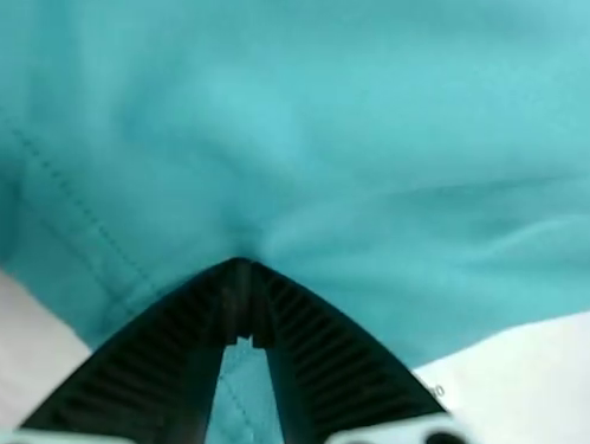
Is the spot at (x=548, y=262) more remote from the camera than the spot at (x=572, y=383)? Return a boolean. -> false
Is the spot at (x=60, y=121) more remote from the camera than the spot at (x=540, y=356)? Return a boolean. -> false
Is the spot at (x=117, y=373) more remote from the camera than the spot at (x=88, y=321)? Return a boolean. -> false
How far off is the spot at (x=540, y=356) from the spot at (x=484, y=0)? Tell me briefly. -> About 3.9 in, straight-line.
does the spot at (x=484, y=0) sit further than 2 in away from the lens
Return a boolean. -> true
